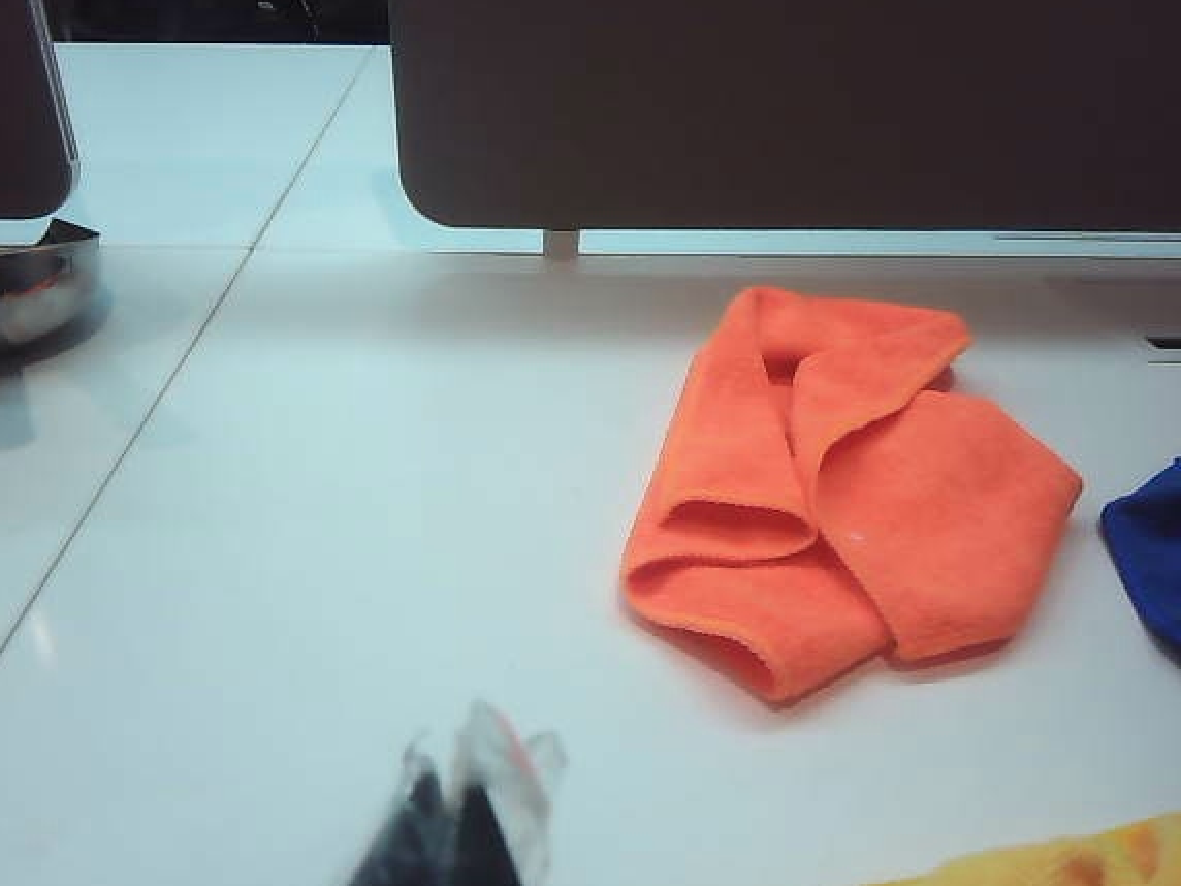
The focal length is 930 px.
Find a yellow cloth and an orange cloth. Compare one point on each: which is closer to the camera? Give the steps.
Yellow cloth: at (1109, 882), depth ≈ 20.3 cm
Orange cloth: at (843, 511), depth ≈ 35.5 cm
Depths: 20.3 < 35.5
Closer: yellow cloth
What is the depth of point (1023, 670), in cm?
30.8
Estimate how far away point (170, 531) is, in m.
0.361
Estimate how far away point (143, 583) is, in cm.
33.5
